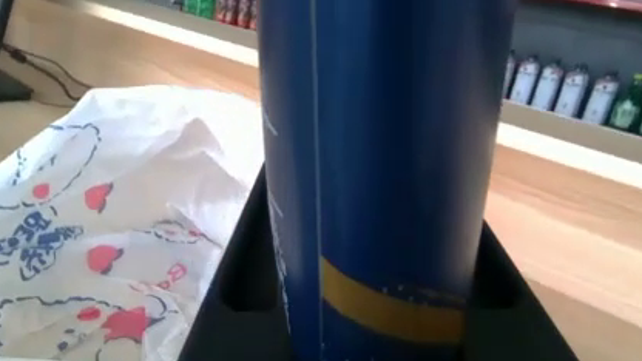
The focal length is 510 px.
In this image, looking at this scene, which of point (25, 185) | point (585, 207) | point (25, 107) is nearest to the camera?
point (25, 185)

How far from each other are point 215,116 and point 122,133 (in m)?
0.072

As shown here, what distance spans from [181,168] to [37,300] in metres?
0.145

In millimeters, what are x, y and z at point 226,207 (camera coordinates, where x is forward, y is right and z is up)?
(462, -87, -25)

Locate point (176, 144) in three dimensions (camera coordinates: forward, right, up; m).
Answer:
(0.406, -0.117, 0.029)

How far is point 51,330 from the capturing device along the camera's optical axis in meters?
0.354

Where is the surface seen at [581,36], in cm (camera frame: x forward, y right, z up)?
(199.6, 103.1, 57.3)

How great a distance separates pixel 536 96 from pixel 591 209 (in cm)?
164.0

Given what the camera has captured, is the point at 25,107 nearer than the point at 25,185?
No

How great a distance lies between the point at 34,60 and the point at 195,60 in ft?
1.513

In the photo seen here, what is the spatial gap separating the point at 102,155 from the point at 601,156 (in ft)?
1.368

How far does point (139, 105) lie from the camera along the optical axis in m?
0.386

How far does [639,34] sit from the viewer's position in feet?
6.165

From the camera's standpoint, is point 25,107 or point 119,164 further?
point 25,107

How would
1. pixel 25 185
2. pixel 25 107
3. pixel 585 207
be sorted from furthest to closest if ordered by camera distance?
pixel 25 107
pixel 585 207
pixel 25 185

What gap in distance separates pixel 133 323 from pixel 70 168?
0.413ft

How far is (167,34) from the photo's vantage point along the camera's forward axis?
710 mm

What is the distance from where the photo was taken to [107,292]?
40.4 cm

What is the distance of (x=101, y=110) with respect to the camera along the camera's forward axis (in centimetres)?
37.3

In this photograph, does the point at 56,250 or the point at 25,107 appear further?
the point at 25,107

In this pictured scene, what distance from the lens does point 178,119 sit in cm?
39.8

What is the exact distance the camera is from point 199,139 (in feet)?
1.338

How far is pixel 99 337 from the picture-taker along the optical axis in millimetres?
360
